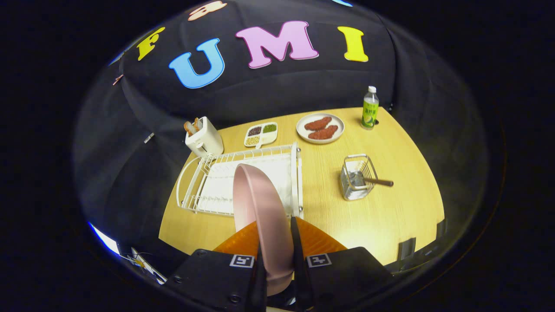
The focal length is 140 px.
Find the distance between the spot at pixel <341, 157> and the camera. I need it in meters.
0.451

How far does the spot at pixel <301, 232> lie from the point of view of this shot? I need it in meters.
0.106

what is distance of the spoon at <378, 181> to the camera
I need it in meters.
0.255

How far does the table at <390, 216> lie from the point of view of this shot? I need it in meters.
0.267

